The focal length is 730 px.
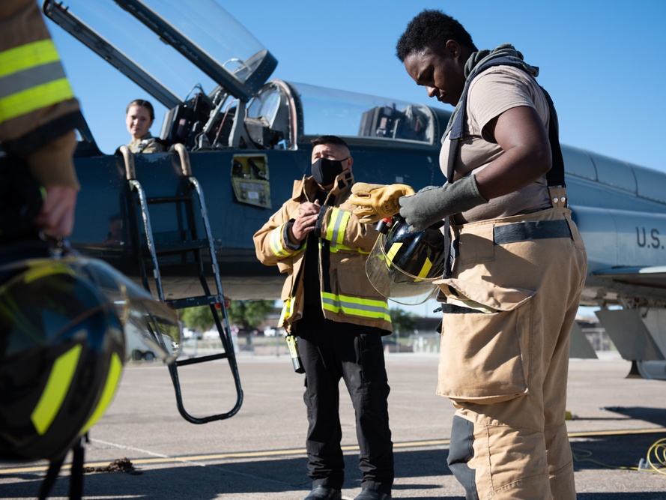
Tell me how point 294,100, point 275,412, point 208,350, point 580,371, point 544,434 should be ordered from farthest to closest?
point 208,350 → point 580,371 → point 275,412 → point 294,100 → point 544,434

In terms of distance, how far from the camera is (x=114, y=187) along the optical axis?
15.3 ft

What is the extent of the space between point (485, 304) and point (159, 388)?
12.6 m

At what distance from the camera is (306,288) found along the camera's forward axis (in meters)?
3.80

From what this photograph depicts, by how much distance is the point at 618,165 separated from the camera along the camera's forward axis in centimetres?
934

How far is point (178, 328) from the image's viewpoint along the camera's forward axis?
66.4 inches

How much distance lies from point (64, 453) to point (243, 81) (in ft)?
14.7

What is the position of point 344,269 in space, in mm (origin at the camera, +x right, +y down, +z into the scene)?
(62, 100, 3728)

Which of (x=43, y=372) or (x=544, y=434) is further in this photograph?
(x=544, y=434)

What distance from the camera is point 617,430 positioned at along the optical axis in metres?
6.93

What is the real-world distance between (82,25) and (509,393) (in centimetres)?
480

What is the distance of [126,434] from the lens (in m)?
6.72

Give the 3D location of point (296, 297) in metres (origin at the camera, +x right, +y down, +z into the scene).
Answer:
(-0.19, 0.24, 3.69)

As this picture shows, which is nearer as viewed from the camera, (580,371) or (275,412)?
(275,412)

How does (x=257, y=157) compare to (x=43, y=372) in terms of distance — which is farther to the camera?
(x=257, y=157)

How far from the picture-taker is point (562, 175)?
2.41m

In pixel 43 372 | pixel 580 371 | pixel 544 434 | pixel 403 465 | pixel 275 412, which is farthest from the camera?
pixel 580 371

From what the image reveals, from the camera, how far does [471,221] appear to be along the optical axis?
2.46m

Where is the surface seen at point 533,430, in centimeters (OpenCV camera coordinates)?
(61, 55, 220)

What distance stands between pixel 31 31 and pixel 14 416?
823 millimetres

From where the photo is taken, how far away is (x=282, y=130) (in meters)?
5.90

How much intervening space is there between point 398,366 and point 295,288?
2287 cm

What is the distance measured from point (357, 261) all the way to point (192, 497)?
1473 mm
